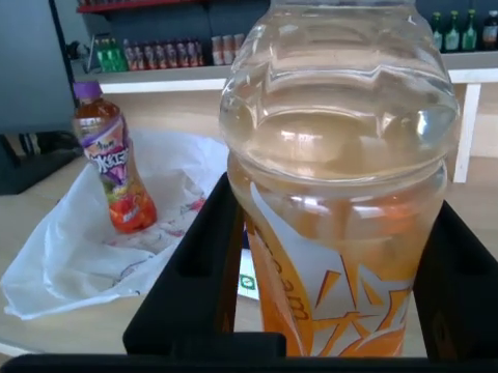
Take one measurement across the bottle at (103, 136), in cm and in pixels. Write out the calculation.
Real size ≈ 21.7 cm
Endpoints: (81, 82), (142, 229)
Size in the image = √((142 - 81)² + (229 - 82)²) = 159 px
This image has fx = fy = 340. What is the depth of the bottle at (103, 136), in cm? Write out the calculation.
Distance = focal length × real size / size in the image = 340 × 21.7 / 159 = 46.4 cm
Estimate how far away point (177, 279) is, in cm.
7.8
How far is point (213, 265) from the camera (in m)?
0.08
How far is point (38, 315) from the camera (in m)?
0.35
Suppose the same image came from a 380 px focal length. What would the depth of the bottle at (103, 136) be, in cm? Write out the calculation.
Distance = focal length × real size / size in the image = 380 × 21.7 / 159 = 51.9 cm
